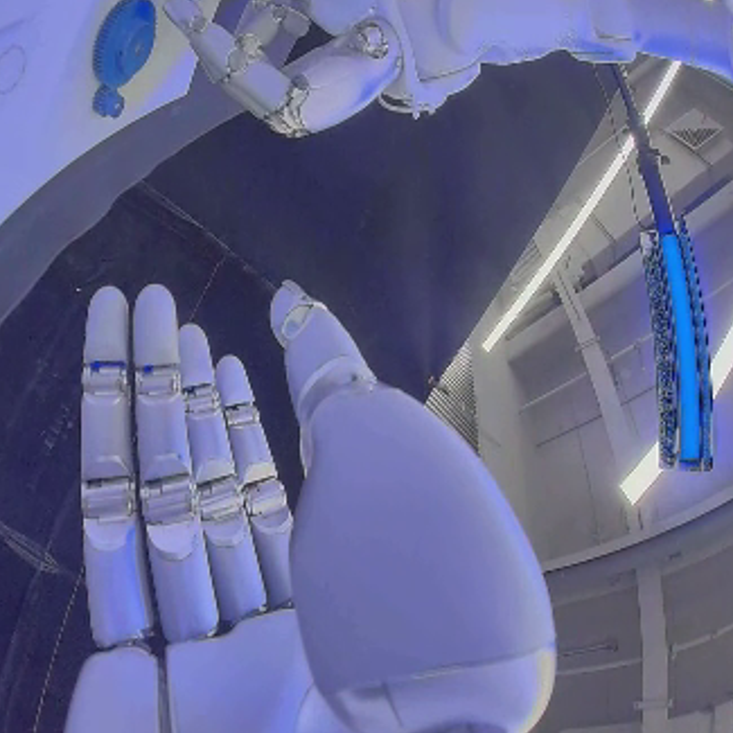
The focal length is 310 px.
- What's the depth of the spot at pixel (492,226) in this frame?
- 40.6 inches
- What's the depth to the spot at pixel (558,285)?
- 109.3 inches
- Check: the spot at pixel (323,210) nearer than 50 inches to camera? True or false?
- true
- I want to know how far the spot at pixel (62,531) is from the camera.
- 15.5 inches
